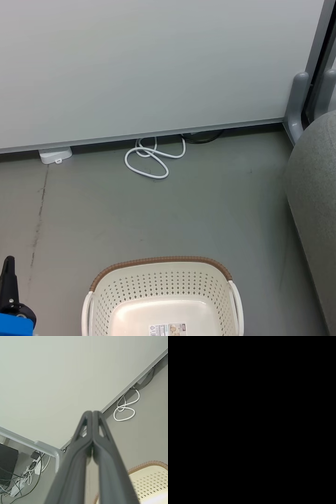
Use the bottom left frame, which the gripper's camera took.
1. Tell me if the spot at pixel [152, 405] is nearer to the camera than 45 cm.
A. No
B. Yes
A
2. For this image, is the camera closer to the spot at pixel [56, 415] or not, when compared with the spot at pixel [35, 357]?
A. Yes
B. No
B
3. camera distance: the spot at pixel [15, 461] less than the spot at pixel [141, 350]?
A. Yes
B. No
B
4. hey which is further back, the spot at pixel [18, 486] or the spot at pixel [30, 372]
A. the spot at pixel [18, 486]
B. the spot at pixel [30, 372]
A
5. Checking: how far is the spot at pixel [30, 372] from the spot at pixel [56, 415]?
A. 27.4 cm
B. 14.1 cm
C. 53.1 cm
A
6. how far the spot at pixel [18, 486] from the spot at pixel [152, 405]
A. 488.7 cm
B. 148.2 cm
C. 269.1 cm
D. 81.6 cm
B
